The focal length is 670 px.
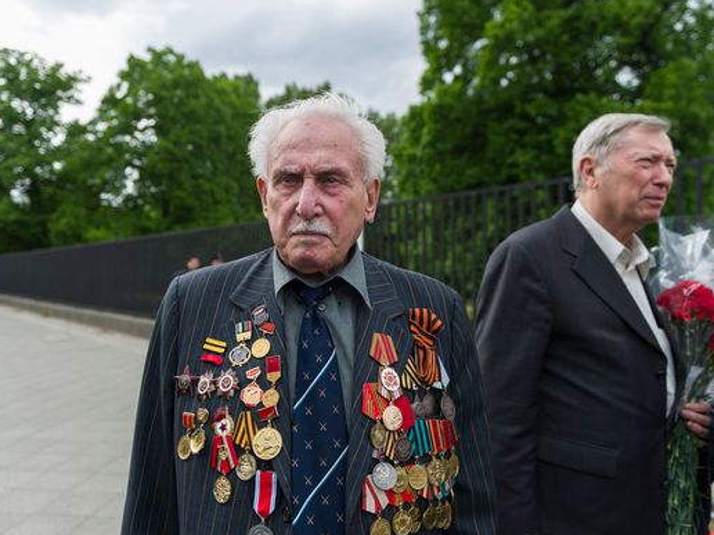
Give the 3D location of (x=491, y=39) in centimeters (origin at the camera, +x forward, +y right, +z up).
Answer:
(1832, 365, 618)

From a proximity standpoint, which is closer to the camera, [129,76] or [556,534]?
[556,534]

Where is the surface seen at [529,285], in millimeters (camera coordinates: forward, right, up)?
(2385, 603, -63)

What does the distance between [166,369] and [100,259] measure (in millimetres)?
19034

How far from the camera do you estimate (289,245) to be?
1.76 m

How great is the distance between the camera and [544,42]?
18206 mm

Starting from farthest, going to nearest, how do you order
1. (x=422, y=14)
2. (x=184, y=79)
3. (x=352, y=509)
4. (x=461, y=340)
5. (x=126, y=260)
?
1. (x=184, y=79)
2. (x=422, y=14)
3. (x=126, y=260)
4. (x=461, y=340)
5. (x=352, y=509)

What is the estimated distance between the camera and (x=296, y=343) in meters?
1.77

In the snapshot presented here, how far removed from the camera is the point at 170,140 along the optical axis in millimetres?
31083

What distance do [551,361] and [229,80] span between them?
133 ft

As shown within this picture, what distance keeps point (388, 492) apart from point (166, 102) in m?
31.7

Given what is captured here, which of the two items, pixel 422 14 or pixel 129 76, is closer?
pixel 422 14

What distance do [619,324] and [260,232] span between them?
8.18 metres

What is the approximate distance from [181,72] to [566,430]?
107 ft

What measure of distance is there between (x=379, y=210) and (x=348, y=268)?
586 cm

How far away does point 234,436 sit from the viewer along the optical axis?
65.2 inches

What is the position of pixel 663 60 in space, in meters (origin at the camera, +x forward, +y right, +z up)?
(18.72, 8.38, 5.68)

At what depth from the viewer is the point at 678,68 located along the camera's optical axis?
1703 centimetres

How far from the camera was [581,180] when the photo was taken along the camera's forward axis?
2.62m

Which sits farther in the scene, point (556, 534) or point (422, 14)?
point (422, 14)

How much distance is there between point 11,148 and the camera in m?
36.8

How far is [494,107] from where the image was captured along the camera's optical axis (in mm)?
19549

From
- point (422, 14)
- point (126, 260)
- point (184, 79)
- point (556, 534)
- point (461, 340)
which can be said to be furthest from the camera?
point (184, 79)
